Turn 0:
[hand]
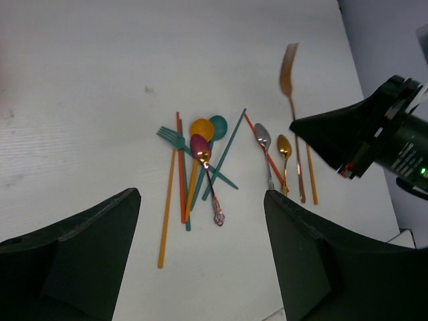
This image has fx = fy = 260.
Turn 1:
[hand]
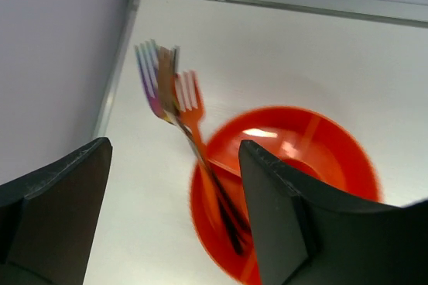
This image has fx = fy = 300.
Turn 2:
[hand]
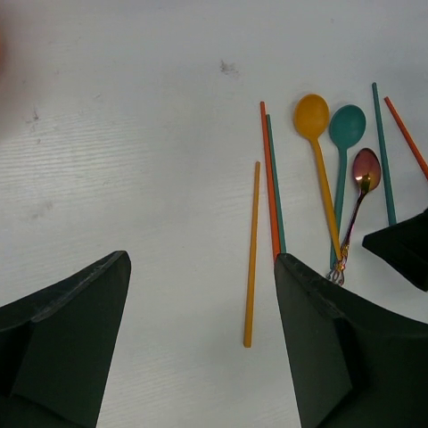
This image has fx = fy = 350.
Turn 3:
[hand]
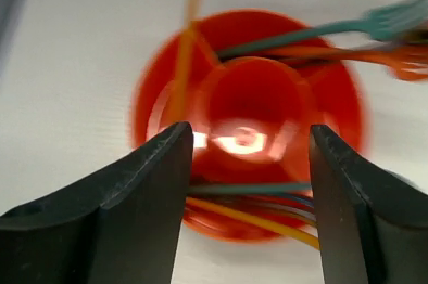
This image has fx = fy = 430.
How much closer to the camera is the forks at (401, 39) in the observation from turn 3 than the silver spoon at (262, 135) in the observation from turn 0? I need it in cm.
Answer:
27.8
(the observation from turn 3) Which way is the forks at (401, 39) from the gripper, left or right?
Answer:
right
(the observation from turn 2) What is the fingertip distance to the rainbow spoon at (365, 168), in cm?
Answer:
29.0
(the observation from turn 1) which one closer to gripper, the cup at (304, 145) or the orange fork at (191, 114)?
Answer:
orange fork
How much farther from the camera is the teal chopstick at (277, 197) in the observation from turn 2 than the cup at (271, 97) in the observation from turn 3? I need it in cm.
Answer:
10.2
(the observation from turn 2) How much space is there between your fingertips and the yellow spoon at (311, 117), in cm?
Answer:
26.7
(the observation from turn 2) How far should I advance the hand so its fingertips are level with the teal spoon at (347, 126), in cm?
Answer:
23.0
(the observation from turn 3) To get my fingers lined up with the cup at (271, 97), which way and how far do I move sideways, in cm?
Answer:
0.8 right
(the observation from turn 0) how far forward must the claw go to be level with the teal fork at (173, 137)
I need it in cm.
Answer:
22.6
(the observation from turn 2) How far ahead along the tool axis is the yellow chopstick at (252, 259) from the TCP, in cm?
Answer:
11.1
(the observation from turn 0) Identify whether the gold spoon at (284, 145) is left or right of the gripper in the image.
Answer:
right
